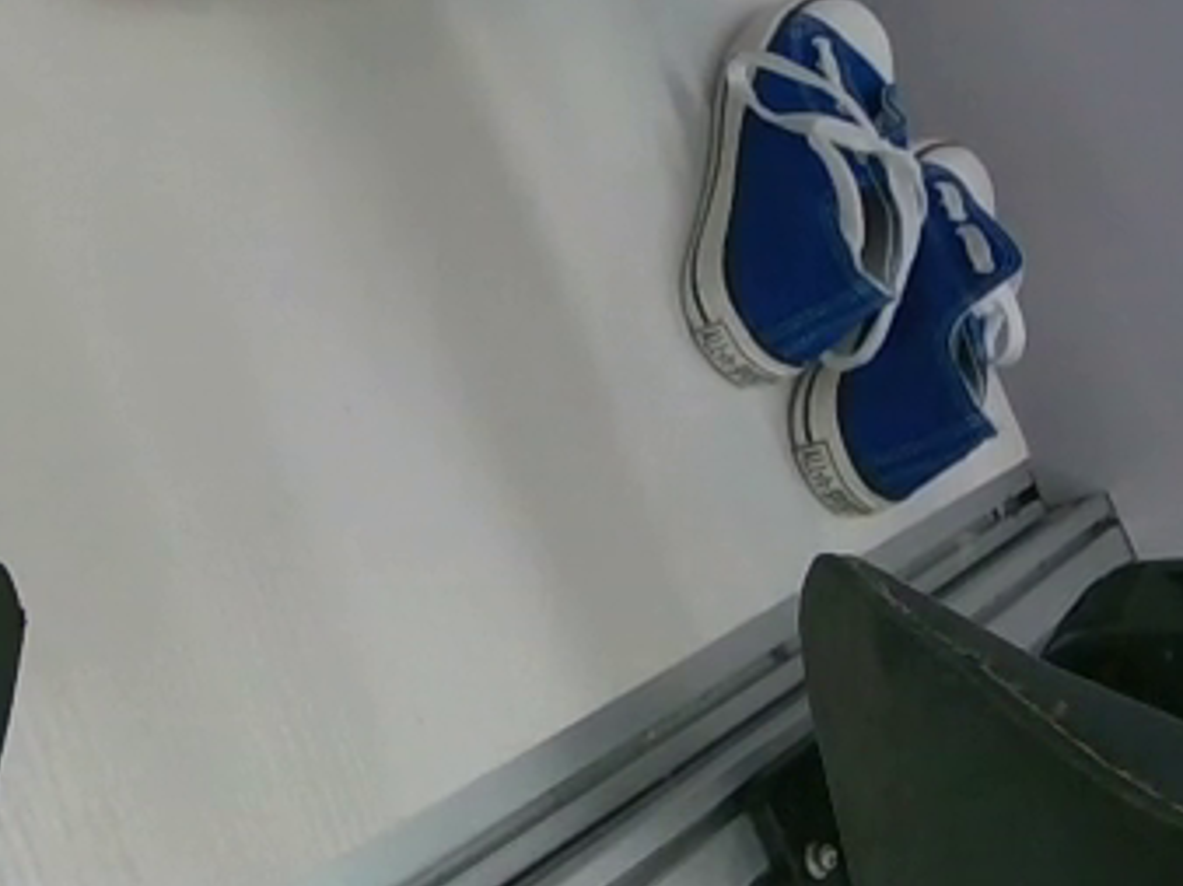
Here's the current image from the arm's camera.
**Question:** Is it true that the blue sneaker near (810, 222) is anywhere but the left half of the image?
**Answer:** yes

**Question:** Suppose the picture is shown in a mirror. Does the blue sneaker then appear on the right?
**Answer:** no

